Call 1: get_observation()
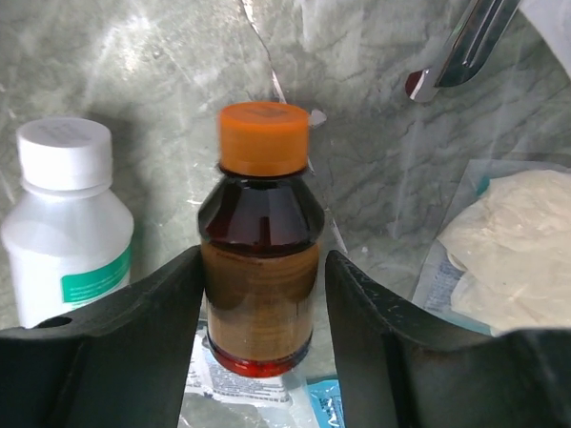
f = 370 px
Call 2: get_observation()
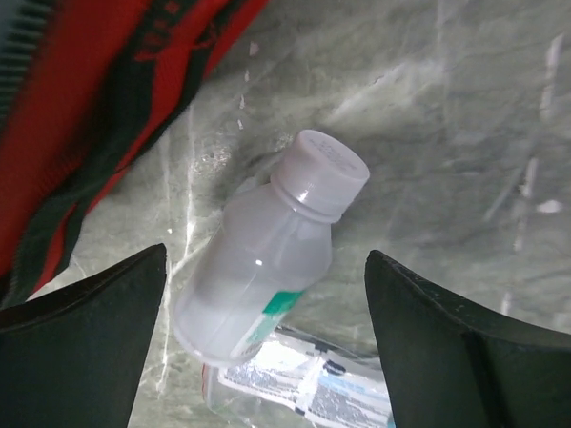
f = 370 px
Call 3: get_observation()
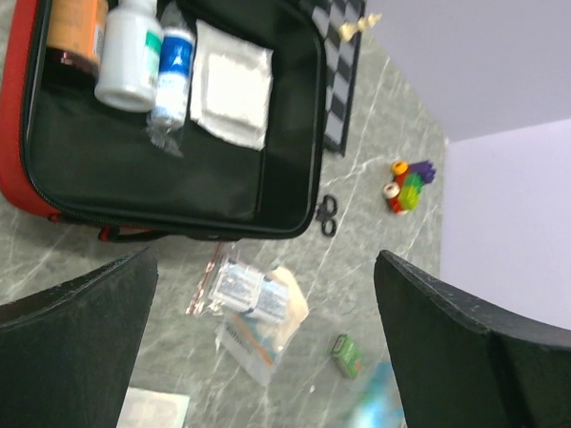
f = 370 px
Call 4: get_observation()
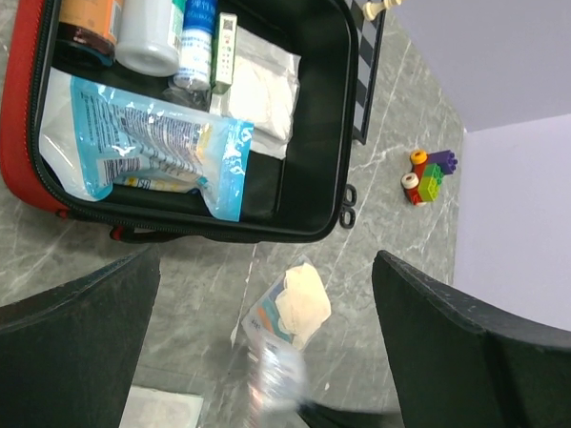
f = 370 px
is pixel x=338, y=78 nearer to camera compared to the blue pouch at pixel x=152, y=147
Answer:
no
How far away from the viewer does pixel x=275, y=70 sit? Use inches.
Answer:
14.3
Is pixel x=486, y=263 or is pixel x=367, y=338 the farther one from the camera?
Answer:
pixel x=486, y=263
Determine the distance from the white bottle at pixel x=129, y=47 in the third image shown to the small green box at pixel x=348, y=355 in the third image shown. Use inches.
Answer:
18.3
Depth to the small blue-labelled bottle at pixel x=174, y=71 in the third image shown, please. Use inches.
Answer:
12.5
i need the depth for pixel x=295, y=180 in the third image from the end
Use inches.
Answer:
4.8
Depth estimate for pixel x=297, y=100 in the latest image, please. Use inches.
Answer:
15.7
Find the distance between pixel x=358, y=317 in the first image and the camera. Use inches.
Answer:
3.5
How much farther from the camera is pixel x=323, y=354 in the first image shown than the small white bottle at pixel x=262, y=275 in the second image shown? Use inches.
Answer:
2.6
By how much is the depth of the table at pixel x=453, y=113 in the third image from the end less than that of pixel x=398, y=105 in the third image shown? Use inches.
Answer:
25.3
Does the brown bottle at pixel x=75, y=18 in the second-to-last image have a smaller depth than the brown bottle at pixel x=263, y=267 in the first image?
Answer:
no
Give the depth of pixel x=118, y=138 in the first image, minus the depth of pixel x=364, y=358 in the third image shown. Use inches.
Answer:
-17.4
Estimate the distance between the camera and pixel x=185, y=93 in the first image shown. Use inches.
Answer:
5.5
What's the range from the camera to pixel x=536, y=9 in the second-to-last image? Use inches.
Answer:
24.0
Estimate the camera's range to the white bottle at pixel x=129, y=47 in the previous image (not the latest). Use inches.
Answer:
11.0
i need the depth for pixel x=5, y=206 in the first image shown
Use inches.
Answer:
6.9
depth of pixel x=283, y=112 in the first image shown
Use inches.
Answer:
4.6
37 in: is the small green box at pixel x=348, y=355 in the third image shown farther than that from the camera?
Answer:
no
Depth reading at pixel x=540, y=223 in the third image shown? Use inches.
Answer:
31.3
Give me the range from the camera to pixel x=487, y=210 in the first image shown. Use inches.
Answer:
5.6
